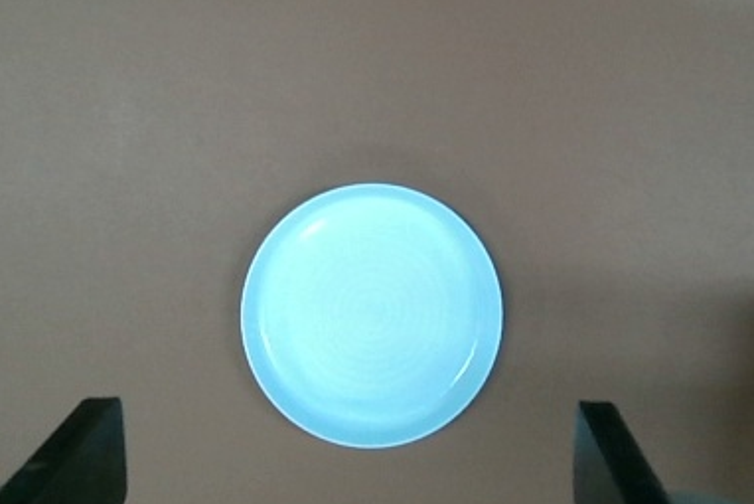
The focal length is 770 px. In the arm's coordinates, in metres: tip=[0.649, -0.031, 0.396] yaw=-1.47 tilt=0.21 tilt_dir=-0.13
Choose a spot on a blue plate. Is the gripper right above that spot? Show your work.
Blue plate: pixel (372, 295)
Where the gripper would land: (359, 305)
Gap right in the picture ≈ 0.009 m
Gap up in the picture ≈ 0.007 m
Picture right, in the arm's axes = (cos(yaw), sin(yaw)) = (cos(-1.47), sin(-1.47)) = (0.101, -0.995)
Picture up, in the arm's axes = (-sin(yaw), cos(yaw)) = (0.995, 0.101)
Move = gap right × picture right + gap up × picture up = 0.009 × (0.101, -0.995) + 0.007 × (0.995, 0.101) = (0.008, -0.008) m
Goal = tip + move = (0.649, -0.031) + (0.008, -0.008) = (0.657, -0.039) m
Length of the move = √(0.008² + (-0.008)²) = 0.011 m
Lined up (within 0.02 m)? 0.011 < 0.02, so yes
